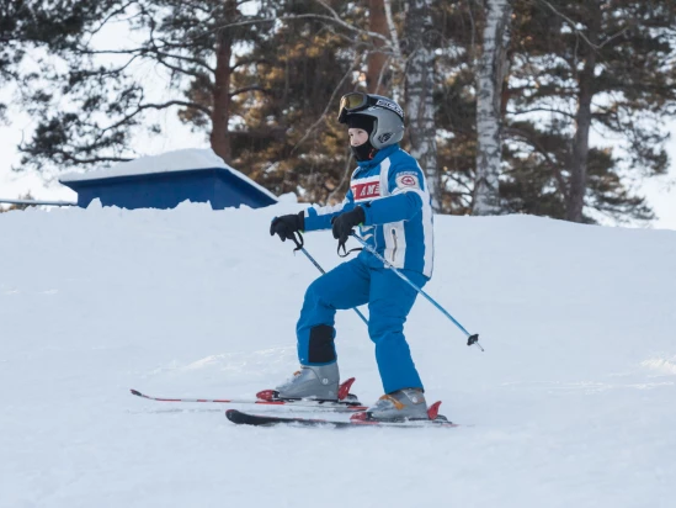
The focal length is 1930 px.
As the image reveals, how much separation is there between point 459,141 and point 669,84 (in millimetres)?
6618

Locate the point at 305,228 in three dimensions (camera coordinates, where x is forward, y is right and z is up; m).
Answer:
(9.92, -0.16, 0.13)

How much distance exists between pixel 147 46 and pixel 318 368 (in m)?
31.5

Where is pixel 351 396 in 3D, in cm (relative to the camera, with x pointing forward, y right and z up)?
(1017, 7, -75)

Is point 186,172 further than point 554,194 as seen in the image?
No

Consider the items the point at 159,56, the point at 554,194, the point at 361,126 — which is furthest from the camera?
the point at 554,194

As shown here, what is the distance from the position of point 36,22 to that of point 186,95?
21.8 feet

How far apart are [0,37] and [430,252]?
104ft

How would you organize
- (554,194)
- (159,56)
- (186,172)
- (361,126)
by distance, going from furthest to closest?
(554,194)
(159,56)
(186,172)
(361,126)

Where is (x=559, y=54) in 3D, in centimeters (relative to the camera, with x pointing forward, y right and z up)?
(4584, 526, 472)

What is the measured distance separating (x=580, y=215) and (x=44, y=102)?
13.4 metres

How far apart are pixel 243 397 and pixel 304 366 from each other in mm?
644

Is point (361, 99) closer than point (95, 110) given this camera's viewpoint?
Yes

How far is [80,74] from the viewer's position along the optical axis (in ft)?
135

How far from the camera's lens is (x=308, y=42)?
1515 inches

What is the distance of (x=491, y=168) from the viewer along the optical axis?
2870cm

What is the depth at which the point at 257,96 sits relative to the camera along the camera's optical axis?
50002mm

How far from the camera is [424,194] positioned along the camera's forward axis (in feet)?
31.6

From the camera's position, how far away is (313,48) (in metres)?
41.2

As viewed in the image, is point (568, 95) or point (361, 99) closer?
point (361, 99)

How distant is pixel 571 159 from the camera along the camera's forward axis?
1934 inches

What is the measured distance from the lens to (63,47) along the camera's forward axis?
1575 inches

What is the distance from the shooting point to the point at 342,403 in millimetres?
9961
